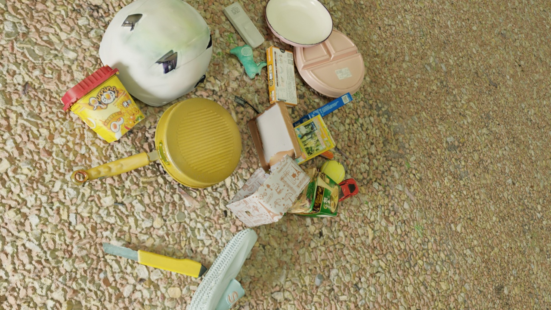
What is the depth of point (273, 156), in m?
0.819
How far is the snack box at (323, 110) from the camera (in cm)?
104.7
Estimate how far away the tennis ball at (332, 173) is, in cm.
103.1
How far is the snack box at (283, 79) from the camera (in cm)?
103.9
